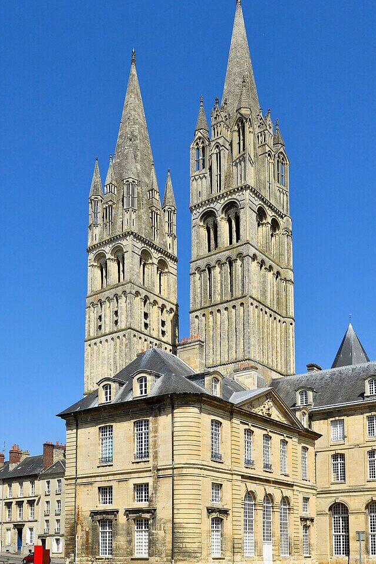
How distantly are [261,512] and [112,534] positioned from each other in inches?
325

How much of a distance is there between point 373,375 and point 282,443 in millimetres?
10143

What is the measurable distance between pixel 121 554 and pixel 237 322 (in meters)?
35.8

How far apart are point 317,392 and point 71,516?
22800mm

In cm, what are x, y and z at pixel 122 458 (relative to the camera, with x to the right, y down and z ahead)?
(-322, 873, 3875)

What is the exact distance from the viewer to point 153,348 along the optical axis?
44088mm

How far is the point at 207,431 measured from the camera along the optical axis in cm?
3792

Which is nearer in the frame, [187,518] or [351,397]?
[187,518]

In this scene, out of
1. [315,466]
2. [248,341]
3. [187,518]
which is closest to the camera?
[187,518]

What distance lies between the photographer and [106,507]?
38.9 meters

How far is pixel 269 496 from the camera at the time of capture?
4275 cm

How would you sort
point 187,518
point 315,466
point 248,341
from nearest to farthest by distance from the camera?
point 187,518
point 315,466
point 248,341

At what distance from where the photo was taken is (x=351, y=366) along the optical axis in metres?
56.9

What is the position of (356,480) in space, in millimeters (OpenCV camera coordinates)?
(11058, 13072, 51559)

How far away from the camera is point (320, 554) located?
51.7 metres

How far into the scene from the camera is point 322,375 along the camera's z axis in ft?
190

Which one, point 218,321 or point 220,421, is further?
point 218,321

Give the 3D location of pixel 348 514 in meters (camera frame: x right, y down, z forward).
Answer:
(10.55, 15.28, 51.52)

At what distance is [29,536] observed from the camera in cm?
6656

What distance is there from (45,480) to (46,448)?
2828 mm

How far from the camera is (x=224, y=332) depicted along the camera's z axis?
71.8 meters

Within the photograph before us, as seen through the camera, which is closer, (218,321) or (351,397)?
(351,397)

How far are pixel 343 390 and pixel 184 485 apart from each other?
21755 mm
